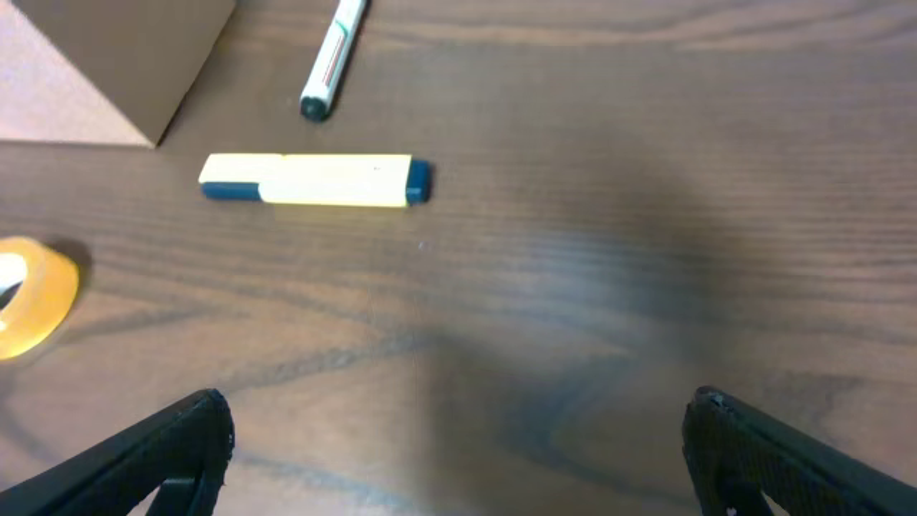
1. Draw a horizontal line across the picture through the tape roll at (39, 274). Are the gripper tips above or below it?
Below.
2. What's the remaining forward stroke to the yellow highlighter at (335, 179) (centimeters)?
Approx. 14.7 cm.
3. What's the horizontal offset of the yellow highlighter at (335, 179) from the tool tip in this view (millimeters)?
58 mm left.
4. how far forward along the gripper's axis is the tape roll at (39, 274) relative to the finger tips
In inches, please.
Approx. 4.7 in.
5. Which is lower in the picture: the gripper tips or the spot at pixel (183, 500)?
The spot at pixel (183, 500).
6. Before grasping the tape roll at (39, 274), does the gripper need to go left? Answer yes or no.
Yes.
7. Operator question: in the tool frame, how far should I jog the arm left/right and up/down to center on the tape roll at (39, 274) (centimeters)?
19.5 cm left, then 2.6 cm down.
